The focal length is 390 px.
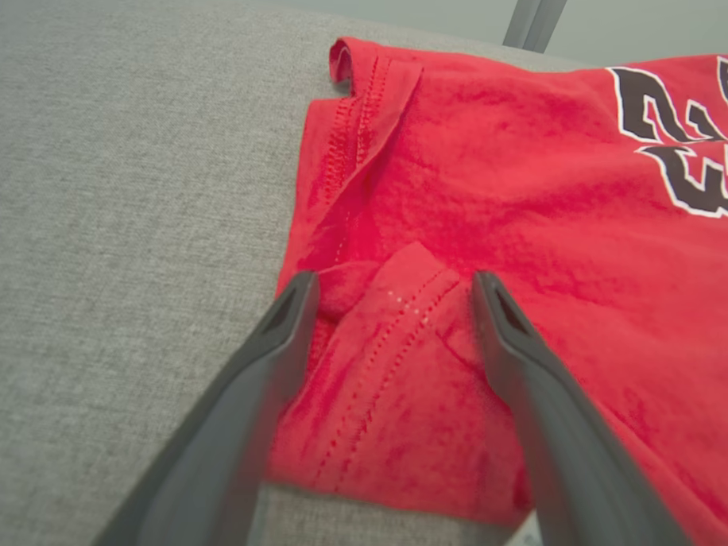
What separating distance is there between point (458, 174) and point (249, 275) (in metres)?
0.077

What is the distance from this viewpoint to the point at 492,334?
3.34 inches

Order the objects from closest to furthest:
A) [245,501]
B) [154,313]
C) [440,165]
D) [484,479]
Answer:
[245,501] → [484,479] → [154,313] → [440,165]

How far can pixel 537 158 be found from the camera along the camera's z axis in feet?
0.469

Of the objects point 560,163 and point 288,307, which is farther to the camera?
point 560,163

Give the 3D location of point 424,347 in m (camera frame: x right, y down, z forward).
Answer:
(0.015, 0.018, 0.094)

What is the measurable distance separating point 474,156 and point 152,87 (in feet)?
0.481

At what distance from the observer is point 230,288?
0.384ft

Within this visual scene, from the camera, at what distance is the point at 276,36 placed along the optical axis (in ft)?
0.727

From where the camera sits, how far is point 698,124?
181 millimetres

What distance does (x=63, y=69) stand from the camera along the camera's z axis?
17.8cm

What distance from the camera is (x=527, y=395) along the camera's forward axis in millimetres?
72

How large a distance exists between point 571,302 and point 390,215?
6.3 centimetres

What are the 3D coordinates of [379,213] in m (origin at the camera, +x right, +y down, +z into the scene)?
(0.005, -0.020, 0.128)

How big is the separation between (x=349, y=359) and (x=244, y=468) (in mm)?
34

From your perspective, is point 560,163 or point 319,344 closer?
point 319,344

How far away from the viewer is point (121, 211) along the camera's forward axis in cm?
13.0

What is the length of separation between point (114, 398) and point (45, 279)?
4.5 cm

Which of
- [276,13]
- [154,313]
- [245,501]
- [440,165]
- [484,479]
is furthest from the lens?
[276,13]

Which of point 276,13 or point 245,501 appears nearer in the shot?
point 245,501

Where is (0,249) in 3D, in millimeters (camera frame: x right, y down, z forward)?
(-110, -7, 118)

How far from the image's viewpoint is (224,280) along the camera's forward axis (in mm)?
118

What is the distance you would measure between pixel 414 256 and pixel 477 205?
35mm
